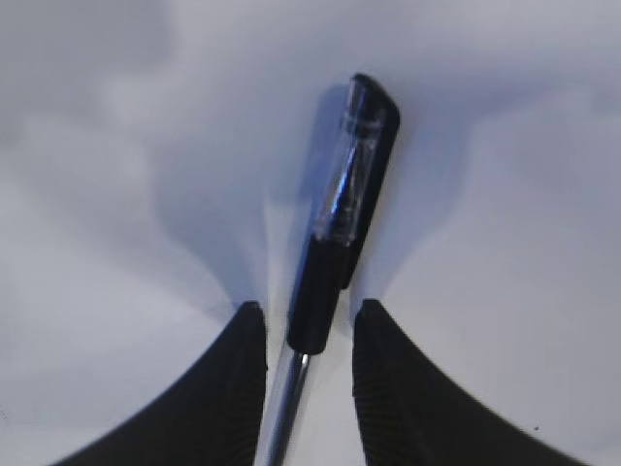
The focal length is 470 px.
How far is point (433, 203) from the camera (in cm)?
11.8
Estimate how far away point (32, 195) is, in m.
0.111
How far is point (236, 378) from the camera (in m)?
0.082
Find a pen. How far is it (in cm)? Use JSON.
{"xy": [370, 121], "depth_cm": 10.3}
